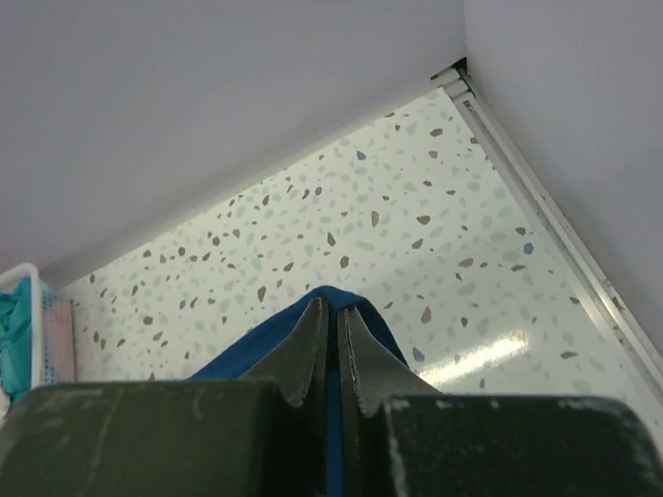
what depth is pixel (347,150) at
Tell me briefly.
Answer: 70.6 cm.
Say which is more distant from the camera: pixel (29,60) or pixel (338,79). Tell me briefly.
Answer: Pixel (338,79) is the farther one.
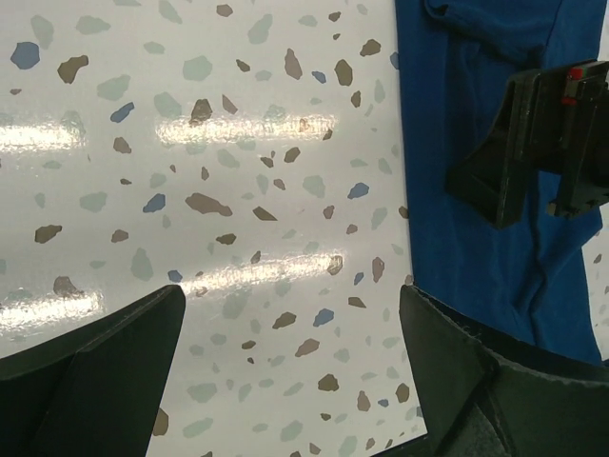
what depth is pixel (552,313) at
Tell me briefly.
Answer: 39.0 cm.
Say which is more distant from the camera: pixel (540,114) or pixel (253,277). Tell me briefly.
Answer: Pixel (253,277) is the farther one.
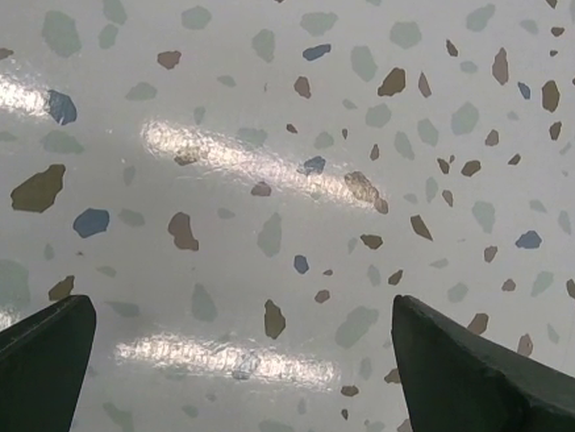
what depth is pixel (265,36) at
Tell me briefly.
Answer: 24.9 cm.
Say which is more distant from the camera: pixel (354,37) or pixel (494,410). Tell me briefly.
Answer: Pixel (354,37) is the farther one.
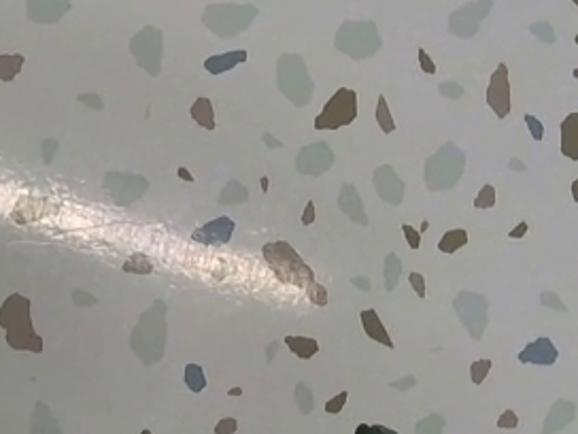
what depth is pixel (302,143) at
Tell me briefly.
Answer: 29.9 cm.
